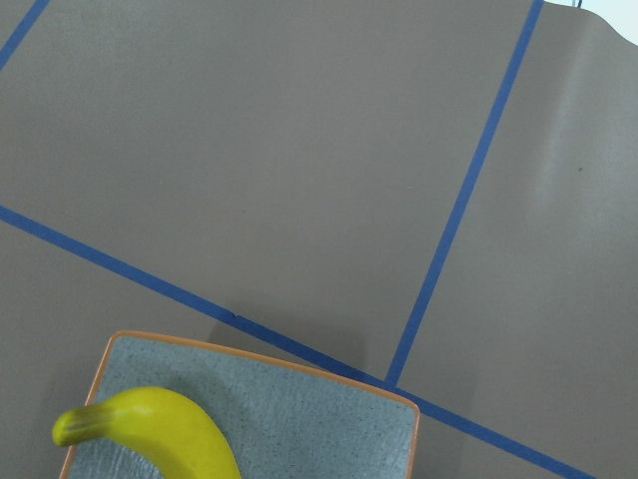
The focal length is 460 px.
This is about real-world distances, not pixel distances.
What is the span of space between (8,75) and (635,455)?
60.8 centimetres

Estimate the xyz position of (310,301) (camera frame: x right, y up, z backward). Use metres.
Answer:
(-0.007, -0.049, -0.375)

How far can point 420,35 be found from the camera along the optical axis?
0.432 metres

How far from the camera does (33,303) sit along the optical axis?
0.356 m

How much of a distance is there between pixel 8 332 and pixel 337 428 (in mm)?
259

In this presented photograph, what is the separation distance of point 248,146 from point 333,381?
0.681 ft

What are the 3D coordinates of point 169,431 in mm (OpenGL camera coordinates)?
(-83, -105, -256)

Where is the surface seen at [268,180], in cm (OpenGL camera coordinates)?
(-4.3, 5.2, -39.1)

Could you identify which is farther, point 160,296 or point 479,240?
point 479,240

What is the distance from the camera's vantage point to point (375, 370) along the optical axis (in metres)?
0.368

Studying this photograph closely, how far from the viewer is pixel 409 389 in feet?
1.207

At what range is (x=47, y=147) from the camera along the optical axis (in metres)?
0.380

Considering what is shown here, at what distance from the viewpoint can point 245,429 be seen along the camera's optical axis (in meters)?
0.301

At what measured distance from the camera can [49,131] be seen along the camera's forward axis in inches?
15.07

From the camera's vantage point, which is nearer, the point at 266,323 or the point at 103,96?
the point at 266,323

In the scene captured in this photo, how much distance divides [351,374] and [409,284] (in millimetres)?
87

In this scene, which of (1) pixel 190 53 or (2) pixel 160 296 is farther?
(1) pixel 190 53

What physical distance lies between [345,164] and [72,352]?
0.867 feet

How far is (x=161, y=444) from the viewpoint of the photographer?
254 millimetres

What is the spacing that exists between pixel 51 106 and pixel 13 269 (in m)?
0.139

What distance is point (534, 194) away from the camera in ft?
1.346
